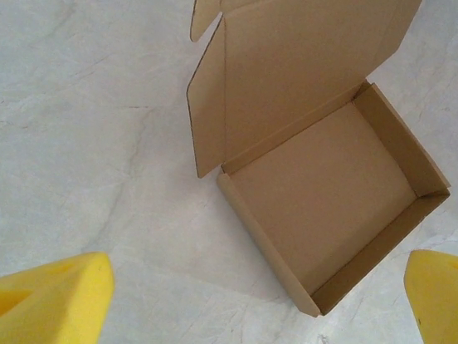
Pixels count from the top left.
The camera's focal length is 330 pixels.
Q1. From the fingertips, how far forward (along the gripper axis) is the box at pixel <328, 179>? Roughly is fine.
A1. ~23 centimetres

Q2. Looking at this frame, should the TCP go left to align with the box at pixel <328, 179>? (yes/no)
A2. no

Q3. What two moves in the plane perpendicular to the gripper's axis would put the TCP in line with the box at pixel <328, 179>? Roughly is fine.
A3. right 8 centimetres; down 11 centimetres

